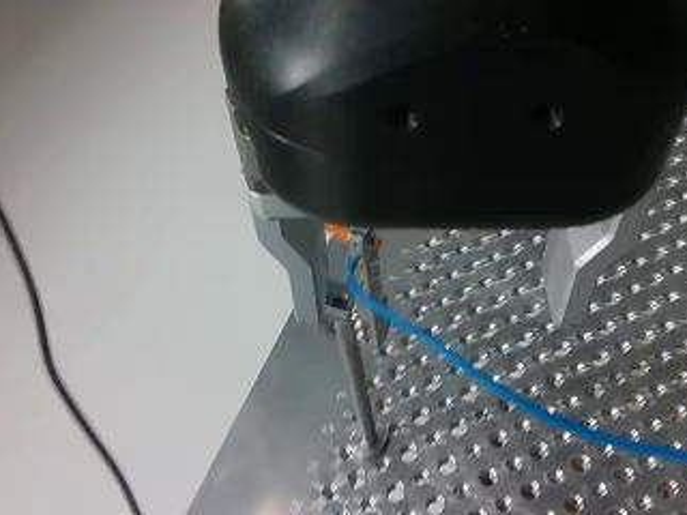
Estimate how far the surface at (142, 440) lies from the surface at (127, 464) in the physical scene. Report lengths in centimetres. 1.4 cm
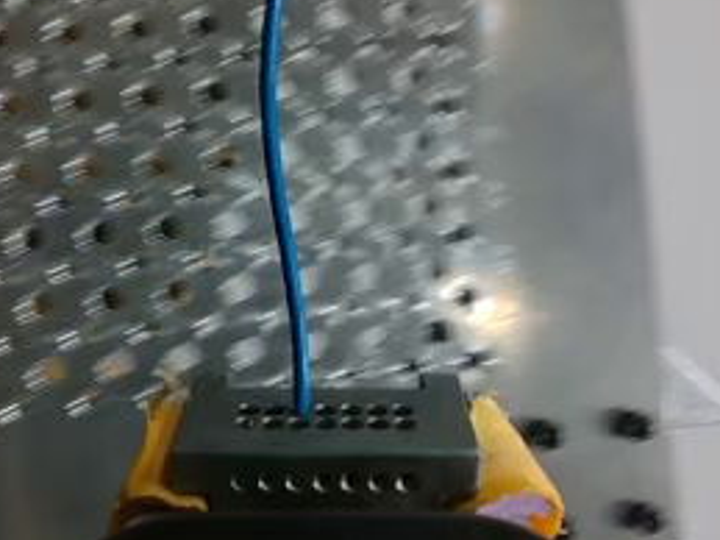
Estimate how far the black connector at (323, 443) lies from the surface at (518, 40) in the physical scene. Report lengths in centimetres. 19.0 cm
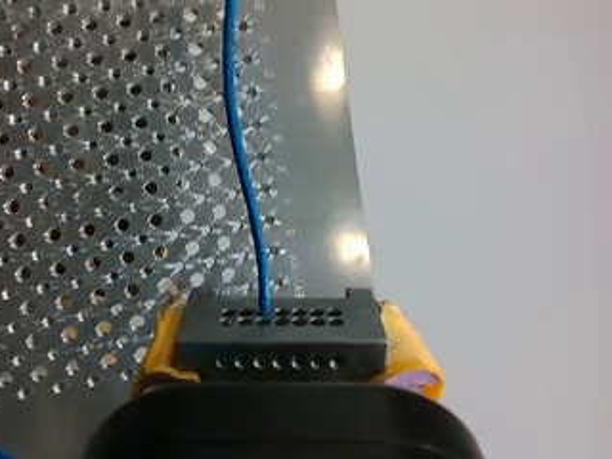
Estimate how far the perforated table at (8, 192) lies from the surface at (320, 240) in the physical scene. Report lengths in centimetres. 19.0 cm
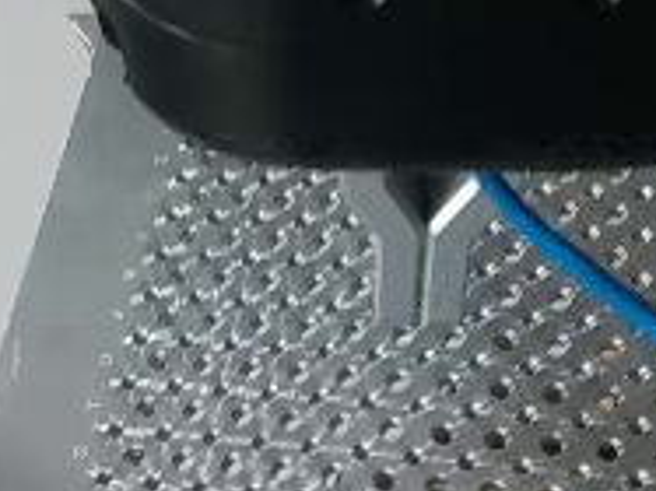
Estimate how far the surface at (608, 261) lies from the surface at (335, 264) in the physical scene. Report lengths in centimetres. 11.1 cm
